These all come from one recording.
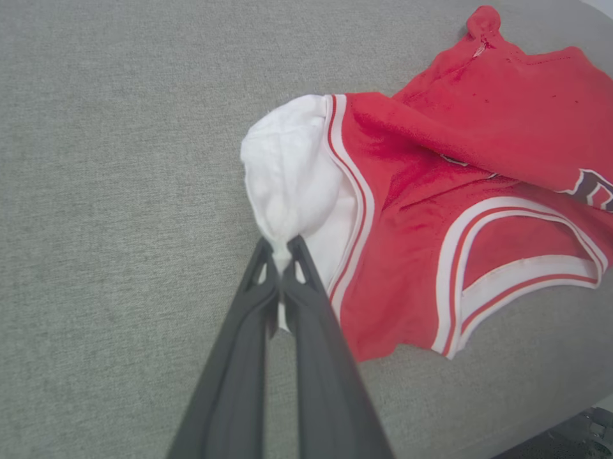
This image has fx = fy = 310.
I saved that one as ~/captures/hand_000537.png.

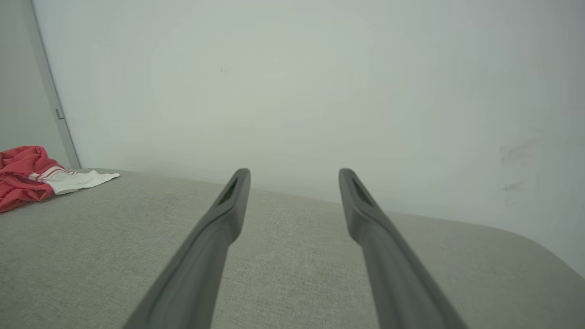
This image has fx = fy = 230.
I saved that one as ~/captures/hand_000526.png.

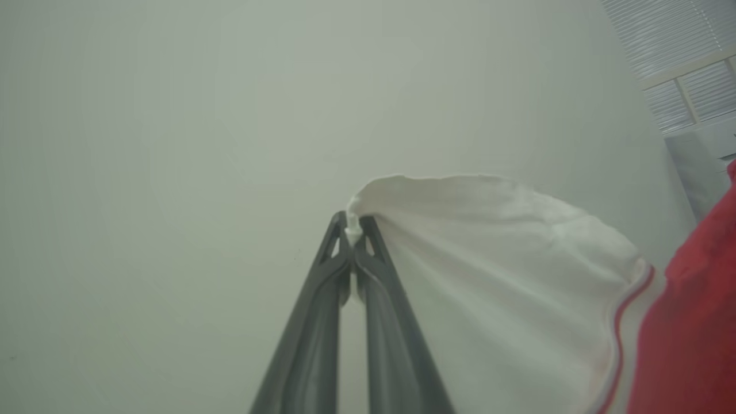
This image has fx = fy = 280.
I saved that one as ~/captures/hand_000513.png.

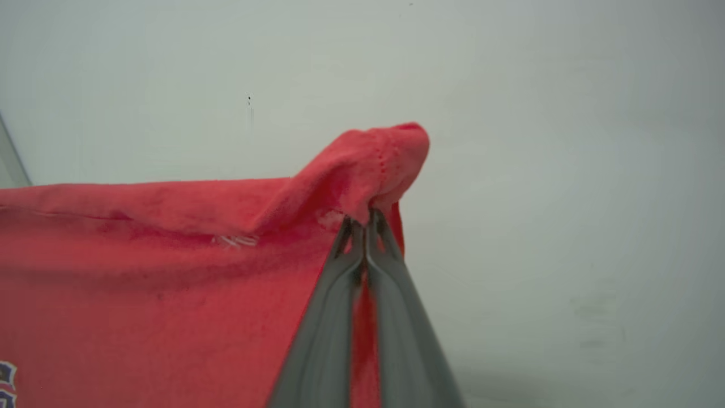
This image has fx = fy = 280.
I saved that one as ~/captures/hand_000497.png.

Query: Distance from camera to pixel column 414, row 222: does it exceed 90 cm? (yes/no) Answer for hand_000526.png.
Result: no
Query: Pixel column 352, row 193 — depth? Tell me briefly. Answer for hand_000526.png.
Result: I'd say 8.7 cm.
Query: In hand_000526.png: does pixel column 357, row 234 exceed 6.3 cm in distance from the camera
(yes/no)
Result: yes
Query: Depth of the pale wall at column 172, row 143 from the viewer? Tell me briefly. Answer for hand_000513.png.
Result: Roughly 49.7 cm.
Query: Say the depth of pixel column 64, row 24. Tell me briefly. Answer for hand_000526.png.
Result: Somewhere near 64.9 cm.
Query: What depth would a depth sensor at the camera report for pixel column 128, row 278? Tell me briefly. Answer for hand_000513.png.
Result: Around 45.4 cm.
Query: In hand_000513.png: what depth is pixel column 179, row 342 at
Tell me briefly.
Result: Around 45.3 cm.
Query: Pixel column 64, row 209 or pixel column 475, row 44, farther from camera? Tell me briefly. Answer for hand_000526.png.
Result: Pixel column 475, row 44 sits farther back.
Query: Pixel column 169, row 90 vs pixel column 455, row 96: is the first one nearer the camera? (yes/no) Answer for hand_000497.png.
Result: no
